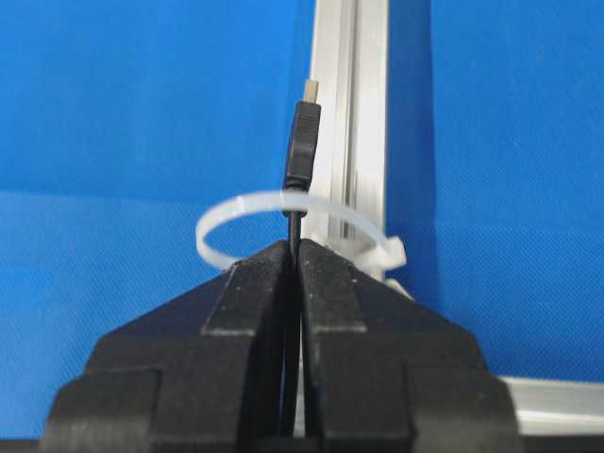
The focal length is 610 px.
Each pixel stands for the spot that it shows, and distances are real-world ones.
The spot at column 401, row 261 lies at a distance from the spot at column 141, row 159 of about 4.7 inches.
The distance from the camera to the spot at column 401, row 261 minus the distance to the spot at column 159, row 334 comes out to 4.1 inches.
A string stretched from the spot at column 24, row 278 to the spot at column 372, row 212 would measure 5.1 inches.
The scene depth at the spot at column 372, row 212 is 8.1 inches.
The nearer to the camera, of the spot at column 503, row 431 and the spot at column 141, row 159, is the spot at column 503, row 431.
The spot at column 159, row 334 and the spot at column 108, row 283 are 6.1 inches apart.
